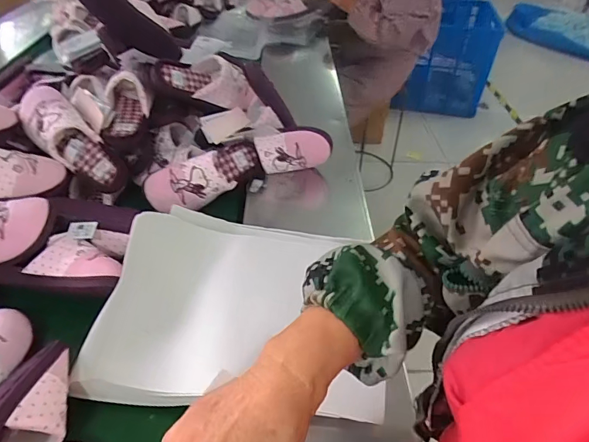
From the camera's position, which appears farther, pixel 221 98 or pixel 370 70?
pixel 370 70

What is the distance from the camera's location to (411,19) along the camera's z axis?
1.235 metres

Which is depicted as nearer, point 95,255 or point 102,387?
point 102,387

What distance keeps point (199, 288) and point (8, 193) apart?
341mm

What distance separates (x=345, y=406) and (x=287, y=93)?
56.85 inches

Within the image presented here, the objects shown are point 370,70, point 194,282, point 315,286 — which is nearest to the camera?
point 315,286

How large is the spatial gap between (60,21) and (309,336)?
1.724m

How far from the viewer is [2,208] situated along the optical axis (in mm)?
606

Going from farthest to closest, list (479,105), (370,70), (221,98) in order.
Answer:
(479,105)
(370,70)
(221,98)

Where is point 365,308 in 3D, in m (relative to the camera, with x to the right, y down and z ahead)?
(0.050, 0.061, 0.291)

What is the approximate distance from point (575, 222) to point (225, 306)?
49.6cm

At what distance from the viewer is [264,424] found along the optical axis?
0.831 feet

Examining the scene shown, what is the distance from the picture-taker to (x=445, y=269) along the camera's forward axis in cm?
30.7

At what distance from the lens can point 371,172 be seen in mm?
2163

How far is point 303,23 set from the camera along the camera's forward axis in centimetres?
141.3

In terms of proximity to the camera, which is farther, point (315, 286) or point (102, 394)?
point (102, 394)

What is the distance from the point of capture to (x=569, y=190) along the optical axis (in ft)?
0.699

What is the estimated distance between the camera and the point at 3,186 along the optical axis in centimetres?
64.6

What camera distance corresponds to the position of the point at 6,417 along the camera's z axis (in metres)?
0.401

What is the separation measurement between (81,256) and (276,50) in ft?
3.550

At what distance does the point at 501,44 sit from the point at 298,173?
2123 millimetres

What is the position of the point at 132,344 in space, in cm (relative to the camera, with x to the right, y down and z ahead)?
(-21.8, 16.5, 55.5)

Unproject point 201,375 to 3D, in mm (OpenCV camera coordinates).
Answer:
(-121, 200, 537)
